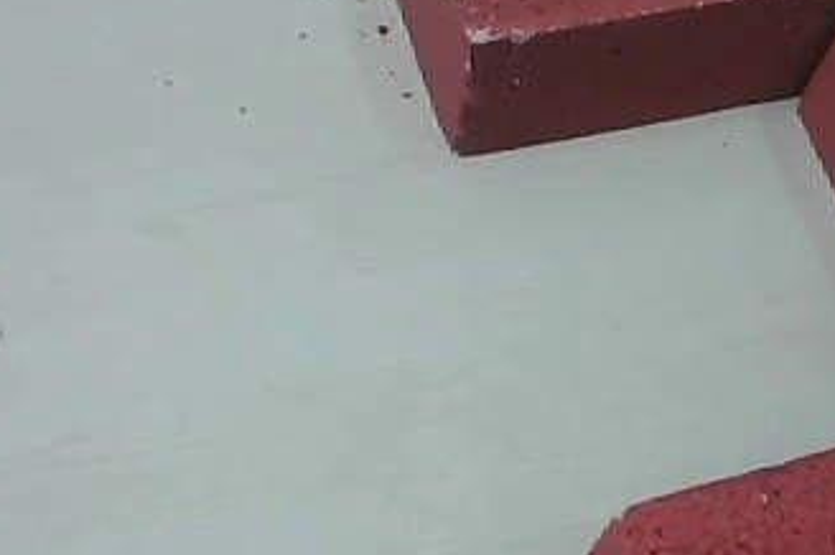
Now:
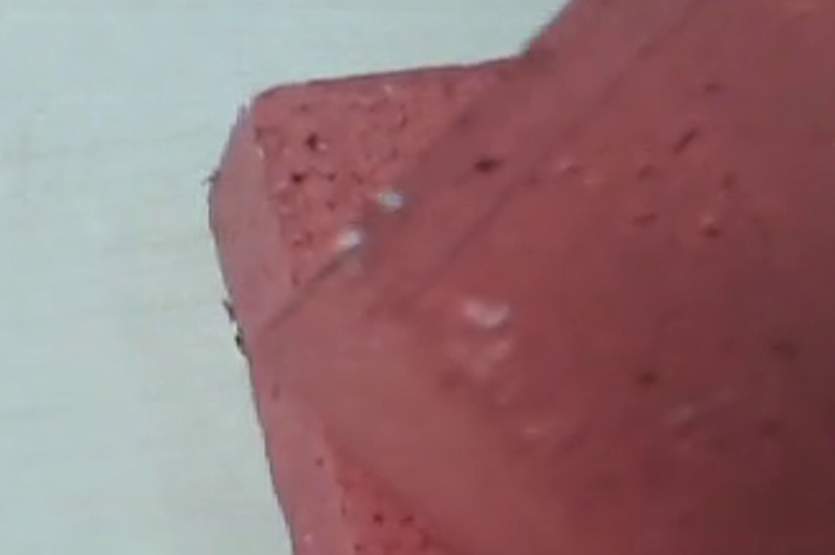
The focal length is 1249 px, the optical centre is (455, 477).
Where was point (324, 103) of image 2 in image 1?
[663, 509]
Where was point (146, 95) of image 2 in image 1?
[535, 512]
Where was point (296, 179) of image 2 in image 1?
[652, 553]
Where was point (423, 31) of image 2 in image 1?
[696, 448]
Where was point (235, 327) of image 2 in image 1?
out of view
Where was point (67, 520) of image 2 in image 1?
out of view
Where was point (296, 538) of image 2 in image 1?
out of view
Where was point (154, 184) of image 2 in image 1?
out of view
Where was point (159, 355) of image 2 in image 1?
out of view
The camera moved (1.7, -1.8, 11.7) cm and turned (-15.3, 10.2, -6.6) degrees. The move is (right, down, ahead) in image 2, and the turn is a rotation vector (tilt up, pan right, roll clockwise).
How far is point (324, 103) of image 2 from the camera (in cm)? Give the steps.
In image 1: (663, 509)
Lens distortion: small
Corrected for the turn = (663, 509) rotated by (15.3, -10.2, 6.6) degrees = (455, 183)
Parallax in x = 455 - 324 = 131 px
Pixels from centre = 455 - 455 = 0 px
Depth = (focal length * move right - pixels from centre * move ahead) / parallax = (1249 * 1.7 - 0 * 11.7) / 131 = (2123.3 - 0) / 131 = 2123.3 / 131 = 16.2 cm
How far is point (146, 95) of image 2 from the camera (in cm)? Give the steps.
In image 1: (535, 512)
Lens distortion: small
Corrected for the turn = (535, 512) rotated by (15.3, -10.2, 6.6) degrees = (325, 168)
Parallax in x = 325 - 146 = 179 px
Pixels from centre = 325 - 455 = -130 px
Depth = (focal length * move right - pixels from centre * move ahead) / parallax = (1249 * 1.7 - (-130) * 11.7) / 179 = (2123.3 - (-1521)) / 179 = 3644.3 / 179 = 20.4 cm
